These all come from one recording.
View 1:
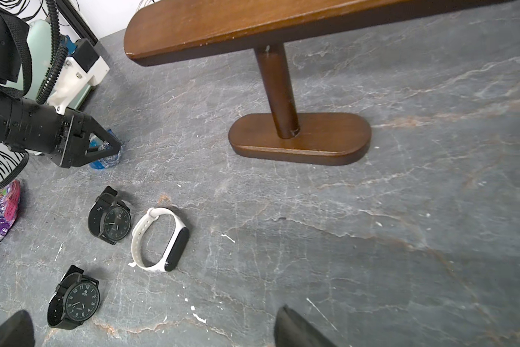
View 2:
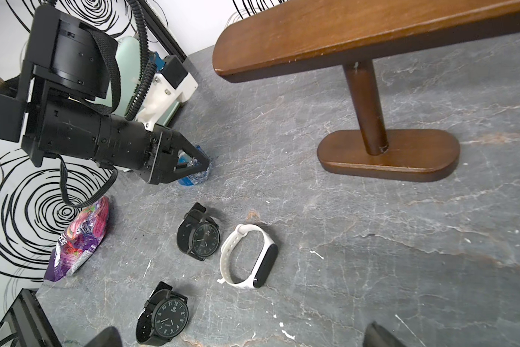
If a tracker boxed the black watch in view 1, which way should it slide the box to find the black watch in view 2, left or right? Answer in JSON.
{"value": "right"}
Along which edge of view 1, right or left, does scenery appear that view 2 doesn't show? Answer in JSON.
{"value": "right"}
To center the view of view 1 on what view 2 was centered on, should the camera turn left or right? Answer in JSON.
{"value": "left"}
